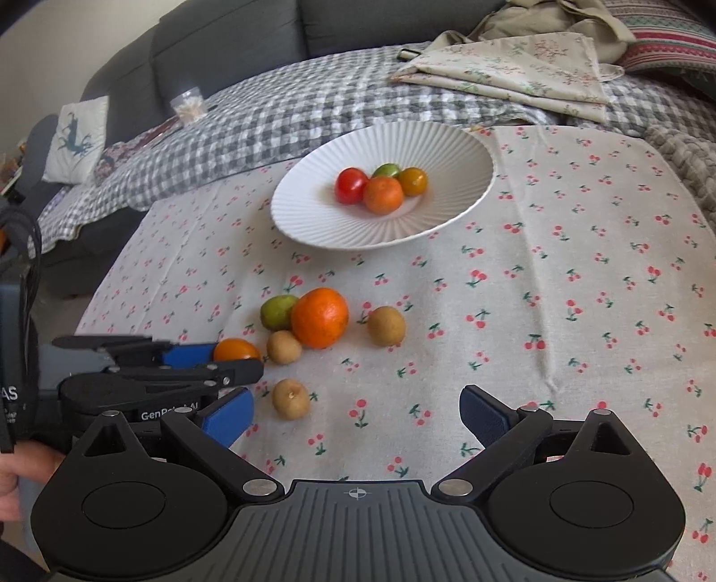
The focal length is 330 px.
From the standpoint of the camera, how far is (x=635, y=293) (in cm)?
18.8

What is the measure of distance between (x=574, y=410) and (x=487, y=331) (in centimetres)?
8.0

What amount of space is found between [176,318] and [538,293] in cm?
34.2

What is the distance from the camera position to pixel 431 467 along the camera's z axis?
173 mm

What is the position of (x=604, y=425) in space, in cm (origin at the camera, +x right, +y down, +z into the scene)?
(6.8, 3.2, 7.0)

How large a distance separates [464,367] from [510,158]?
252 mm

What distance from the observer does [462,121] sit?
0.355 metres

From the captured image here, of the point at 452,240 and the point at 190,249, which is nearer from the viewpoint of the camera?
the point at 452,240

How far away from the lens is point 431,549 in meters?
0.041

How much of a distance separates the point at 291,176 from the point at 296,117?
0.537ft

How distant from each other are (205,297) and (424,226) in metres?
0.231

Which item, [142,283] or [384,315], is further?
[142,283]

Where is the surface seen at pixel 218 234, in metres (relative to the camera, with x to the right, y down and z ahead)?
(-0.177, -0.094, 0.388)

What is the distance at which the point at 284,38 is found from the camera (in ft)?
2.312

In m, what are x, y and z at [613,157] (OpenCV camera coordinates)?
(0.279, -0.167, 0.259)

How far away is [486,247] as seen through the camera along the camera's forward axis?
25.8cm

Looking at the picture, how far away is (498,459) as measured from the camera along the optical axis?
64mm

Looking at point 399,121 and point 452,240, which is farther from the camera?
point 399,121

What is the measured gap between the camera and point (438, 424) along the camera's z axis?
0.612ft

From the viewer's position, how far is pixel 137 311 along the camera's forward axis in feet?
1.146

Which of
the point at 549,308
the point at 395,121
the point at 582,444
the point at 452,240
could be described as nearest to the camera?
the point at 582,444

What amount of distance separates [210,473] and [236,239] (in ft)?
1.136

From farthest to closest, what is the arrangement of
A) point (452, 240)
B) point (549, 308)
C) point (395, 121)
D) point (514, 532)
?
point (395, 121)
point (452, 240)
point (549, 308)
point (514, 532)
